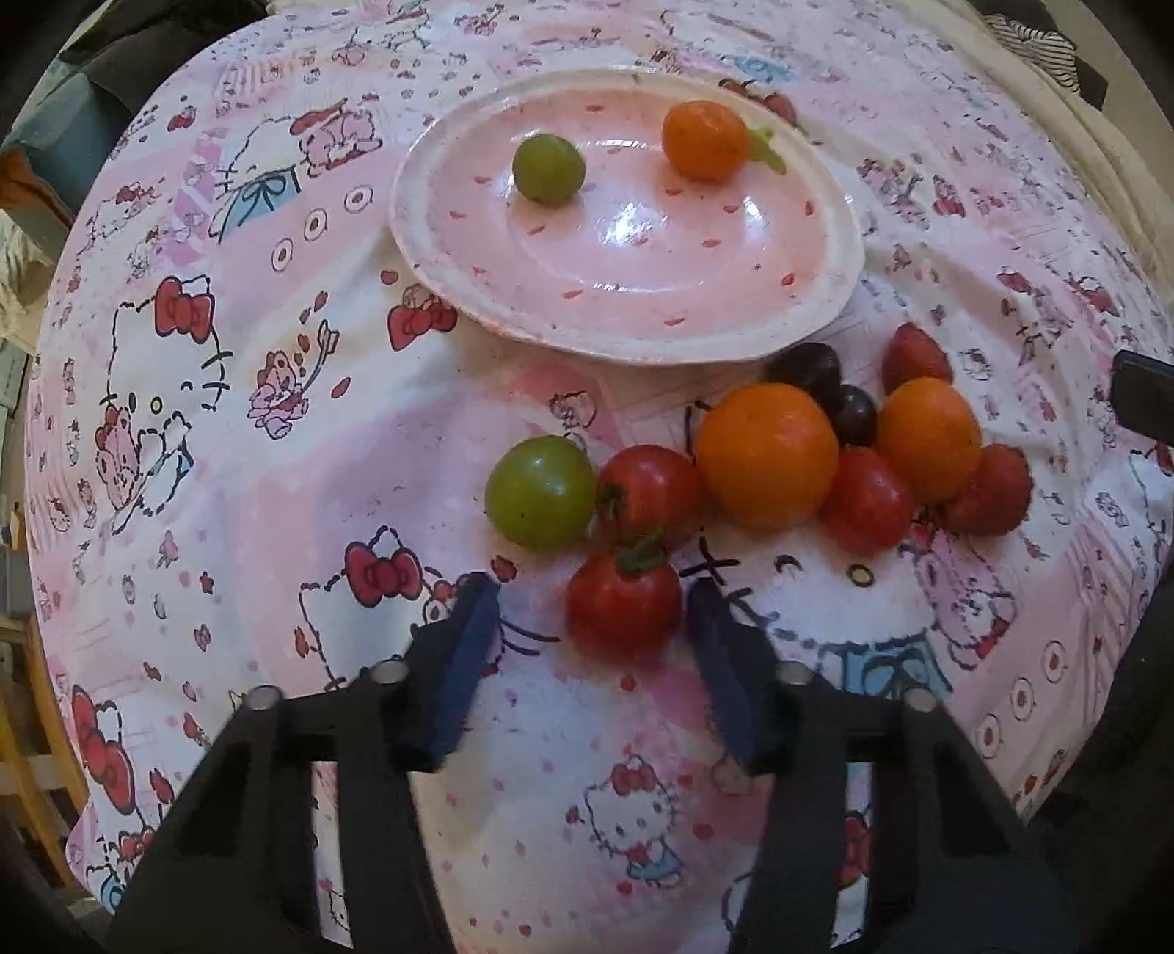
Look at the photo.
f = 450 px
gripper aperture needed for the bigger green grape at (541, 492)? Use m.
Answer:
about 0.029 m
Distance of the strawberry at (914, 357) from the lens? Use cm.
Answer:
about 13.4 cm
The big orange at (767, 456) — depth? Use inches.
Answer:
about 4.5 in
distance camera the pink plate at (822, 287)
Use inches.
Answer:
about 5.6 in
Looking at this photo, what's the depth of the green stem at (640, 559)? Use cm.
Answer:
about 10.6 cm
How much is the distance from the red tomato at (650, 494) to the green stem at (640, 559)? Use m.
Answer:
about 0.019 m
